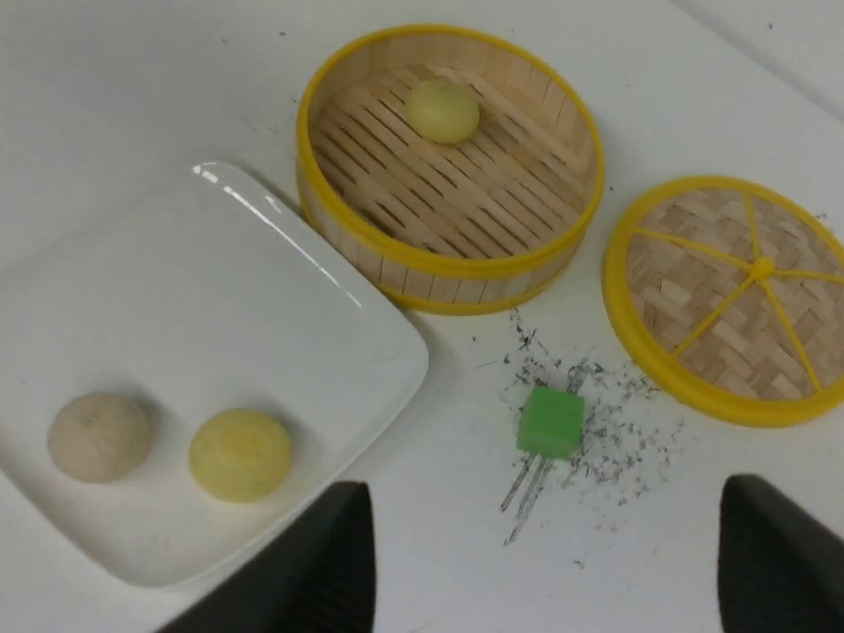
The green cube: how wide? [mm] 38mm
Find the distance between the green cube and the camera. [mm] 481mm
